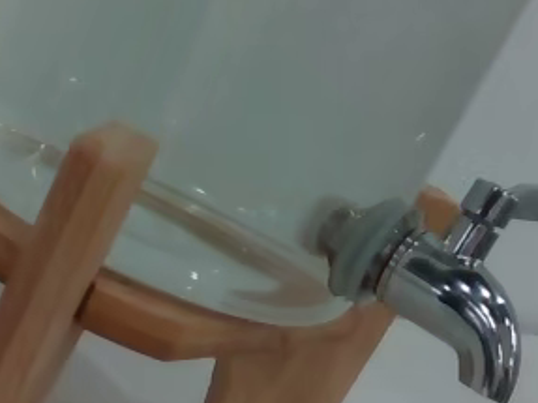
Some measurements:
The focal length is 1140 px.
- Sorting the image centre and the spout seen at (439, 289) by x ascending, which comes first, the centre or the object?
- the centre
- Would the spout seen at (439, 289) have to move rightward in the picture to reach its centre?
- no
